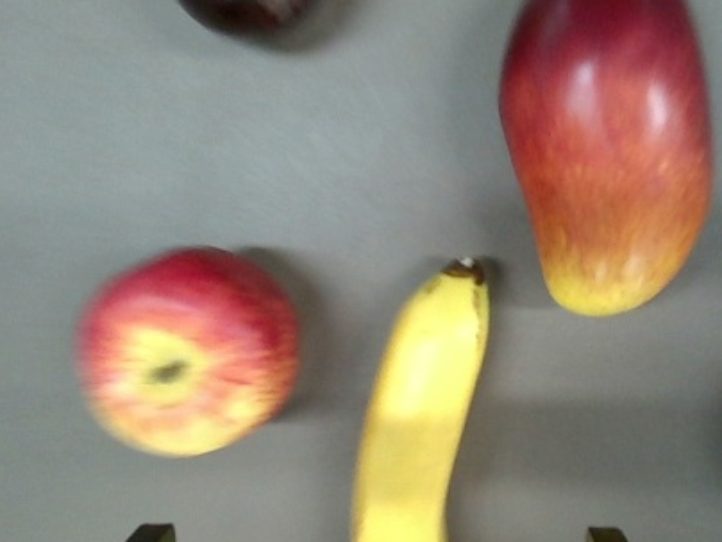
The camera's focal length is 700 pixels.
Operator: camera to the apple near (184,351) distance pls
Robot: Seen from the camera, the apple near (184,351) lies at a depth of 23 cm.
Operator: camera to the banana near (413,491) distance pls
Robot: Seen from the camera, the banana near (413,491) lies at a depth of 25 cm.
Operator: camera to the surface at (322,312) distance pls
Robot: Seen from the camera, the surface at (322,312) lies at a depth of 29 cm.
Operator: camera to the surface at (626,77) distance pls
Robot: Seen from the camera, the surface at (626,77) lies at a depth of 20 cm.
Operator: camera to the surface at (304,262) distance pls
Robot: Seen from the camera, the surface at (304,262) lies at a depth of 28 cm.
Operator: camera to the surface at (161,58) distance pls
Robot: Seen from the camera, the surface at (161,58) lies at a depth of 29 cm.
